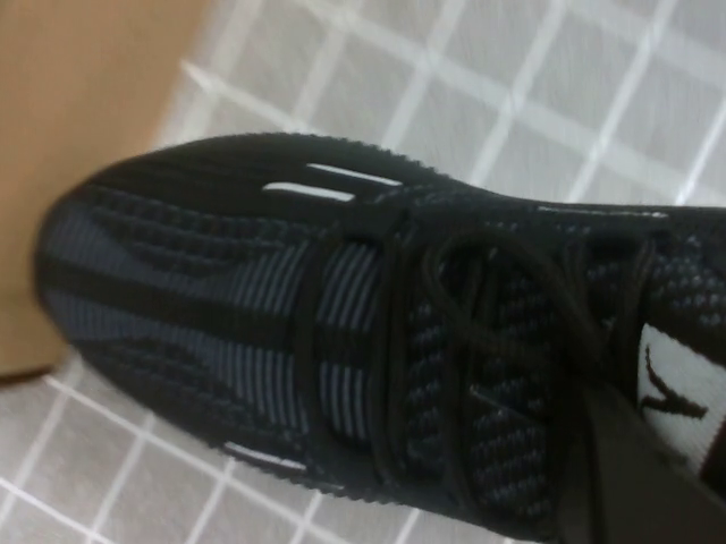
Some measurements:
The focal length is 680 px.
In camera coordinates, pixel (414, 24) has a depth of 11.4 inches.
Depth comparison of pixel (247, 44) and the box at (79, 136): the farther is pixel (247, 44).
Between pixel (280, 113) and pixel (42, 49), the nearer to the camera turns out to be pixel (42, 49).
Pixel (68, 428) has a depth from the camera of 11.8 inches.
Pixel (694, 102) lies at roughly 11.0 inches from the camera.
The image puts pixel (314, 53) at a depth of 11.6 inches.
